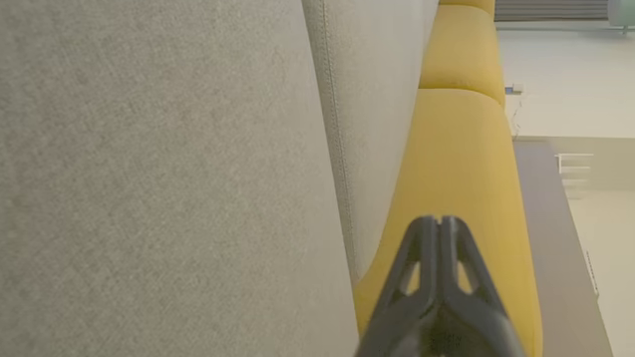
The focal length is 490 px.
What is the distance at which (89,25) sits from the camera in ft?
0.607

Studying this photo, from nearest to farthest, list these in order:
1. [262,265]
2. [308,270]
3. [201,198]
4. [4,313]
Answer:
[4,313] → [201,198] → [262,265] → [308,270]

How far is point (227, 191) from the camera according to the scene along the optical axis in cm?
27.1

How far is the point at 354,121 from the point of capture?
699 mm

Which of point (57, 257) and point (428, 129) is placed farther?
point (428, 129)

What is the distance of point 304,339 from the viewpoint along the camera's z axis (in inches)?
15.05

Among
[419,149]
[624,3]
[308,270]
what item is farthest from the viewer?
[624,3]

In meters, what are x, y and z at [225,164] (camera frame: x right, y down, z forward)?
(-0.045, -0.007, 0.269)

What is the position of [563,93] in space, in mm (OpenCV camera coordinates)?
(1237, -441, 2291)

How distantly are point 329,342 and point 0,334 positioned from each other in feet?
1.058

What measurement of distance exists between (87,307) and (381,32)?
0.684m

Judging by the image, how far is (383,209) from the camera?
926mm

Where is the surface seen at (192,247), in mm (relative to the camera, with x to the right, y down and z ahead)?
(-55, 32, 241)

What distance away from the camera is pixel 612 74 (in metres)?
2.429

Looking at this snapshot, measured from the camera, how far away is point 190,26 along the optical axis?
0.240 meters

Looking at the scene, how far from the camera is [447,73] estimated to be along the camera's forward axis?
70.12 inches

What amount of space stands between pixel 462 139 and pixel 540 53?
6.084 feet

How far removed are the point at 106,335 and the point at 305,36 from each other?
1.001 feet

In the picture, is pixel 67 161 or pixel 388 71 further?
pixel 388 71

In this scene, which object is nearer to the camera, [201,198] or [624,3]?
[201,198]

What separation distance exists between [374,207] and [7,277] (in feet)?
2.320

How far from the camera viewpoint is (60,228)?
0.578ft

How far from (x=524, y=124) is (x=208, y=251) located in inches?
81.56
